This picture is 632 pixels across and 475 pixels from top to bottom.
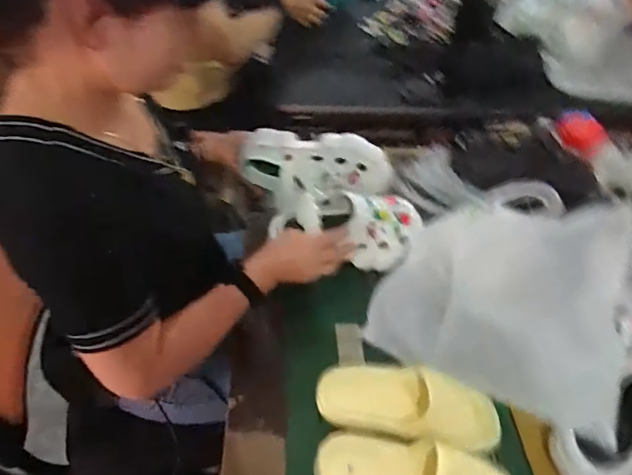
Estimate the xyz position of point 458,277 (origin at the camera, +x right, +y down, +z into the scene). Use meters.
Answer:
(0.213, 0.059, 0.737)

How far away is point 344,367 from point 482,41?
2.853 feet

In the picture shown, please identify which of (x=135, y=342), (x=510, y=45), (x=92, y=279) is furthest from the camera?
(x=510, y=45)

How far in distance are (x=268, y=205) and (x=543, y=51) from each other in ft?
2.453

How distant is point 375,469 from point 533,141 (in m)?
0.658

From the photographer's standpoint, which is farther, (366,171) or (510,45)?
(510,45)

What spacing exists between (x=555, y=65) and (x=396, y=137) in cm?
43.5

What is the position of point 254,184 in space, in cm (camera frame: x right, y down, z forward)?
(-10.9, -9.7, 90.7)

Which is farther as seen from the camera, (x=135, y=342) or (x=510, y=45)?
(x=510, y=45)

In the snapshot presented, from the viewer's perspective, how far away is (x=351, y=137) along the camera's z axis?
33.01 inches

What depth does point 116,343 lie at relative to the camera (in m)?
0.618

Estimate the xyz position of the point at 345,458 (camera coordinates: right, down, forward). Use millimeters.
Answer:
(40, 282, 649)

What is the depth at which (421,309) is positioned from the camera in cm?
74.6

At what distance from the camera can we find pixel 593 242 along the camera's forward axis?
0.675m

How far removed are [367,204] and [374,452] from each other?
367 mm

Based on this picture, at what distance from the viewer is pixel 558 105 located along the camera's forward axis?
45.65 inches

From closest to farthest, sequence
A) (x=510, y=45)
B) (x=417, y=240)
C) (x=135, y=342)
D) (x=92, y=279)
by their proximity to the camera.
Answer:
(x=135, y=342) < (x=417, y=240) < (x=92, y=279) < (x=510, y=45)

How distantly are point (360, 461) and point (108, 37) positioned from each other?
23.28 inches

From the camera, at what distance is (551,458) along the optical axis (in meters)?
0.653

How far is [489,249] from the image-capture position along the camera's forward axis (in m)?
0.735

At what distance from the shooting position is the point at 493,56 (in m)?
1.174

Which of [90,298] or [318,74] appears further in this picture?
[318,74]

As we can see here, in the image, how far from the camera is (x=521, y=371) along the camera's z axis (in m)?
0.680
